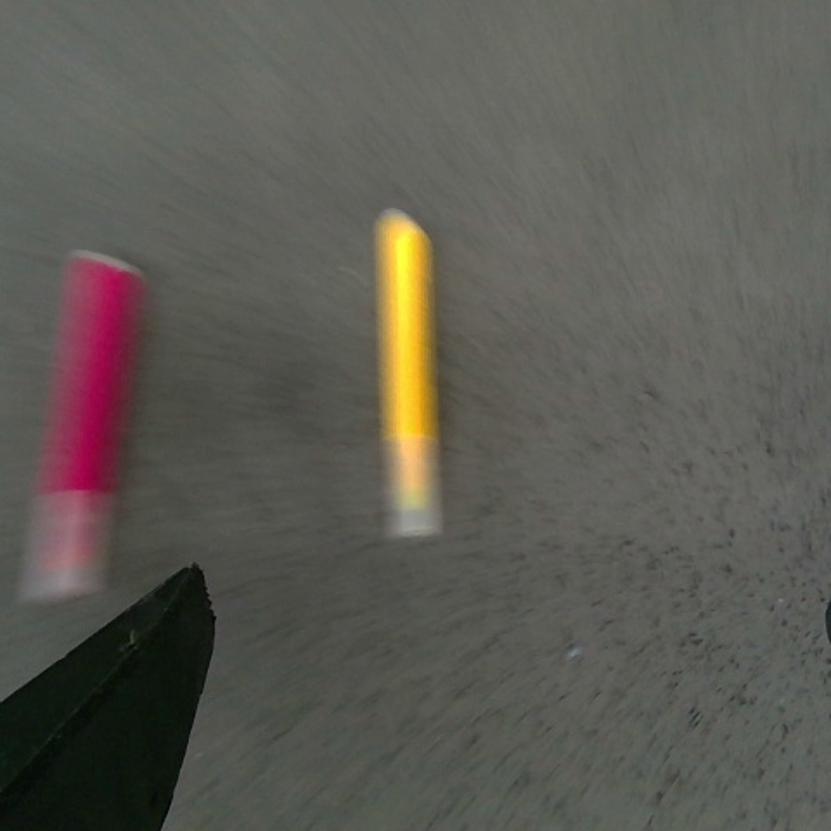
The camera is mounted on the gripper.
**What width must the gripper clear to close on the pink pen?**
0.027m.

